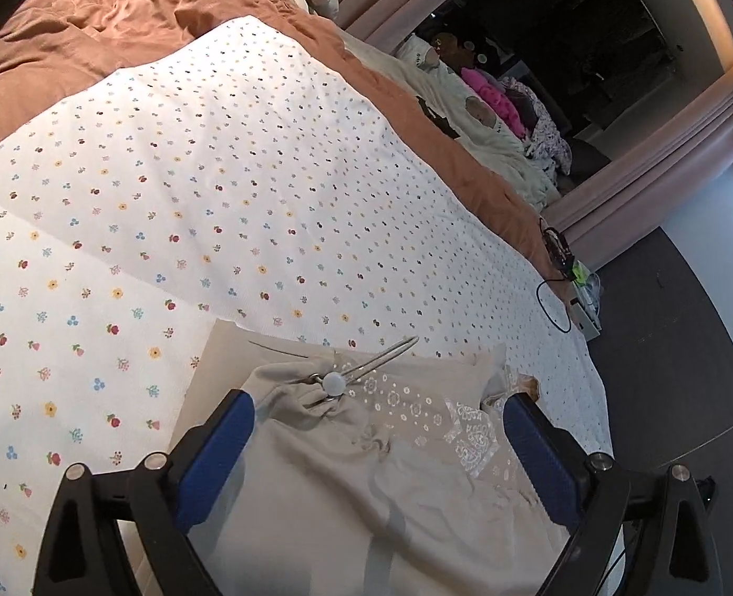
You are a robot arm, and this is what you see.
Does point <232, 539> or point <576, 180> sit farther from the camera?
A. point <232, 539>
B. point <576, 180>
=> B. point <576, 180>
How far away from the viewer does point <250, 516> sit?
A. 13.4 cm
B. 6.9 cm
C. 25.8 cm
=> A. 13.4 cm
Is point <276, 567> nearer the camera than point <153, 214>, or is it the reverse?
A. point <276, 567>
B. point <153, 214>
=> A. point <276, 567>
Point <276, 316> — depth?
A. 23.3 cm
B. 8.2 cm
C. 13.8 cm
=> A. 23.3 cm
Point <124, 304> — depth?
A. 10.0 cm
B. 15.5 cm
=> B. 15.5 cm
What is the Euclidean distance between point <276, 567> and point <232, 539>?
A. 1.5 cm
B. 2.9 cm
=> B. 2.9 cm
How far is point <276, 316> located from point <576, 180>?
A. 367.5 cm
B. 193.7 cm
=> B. 193.7 cm
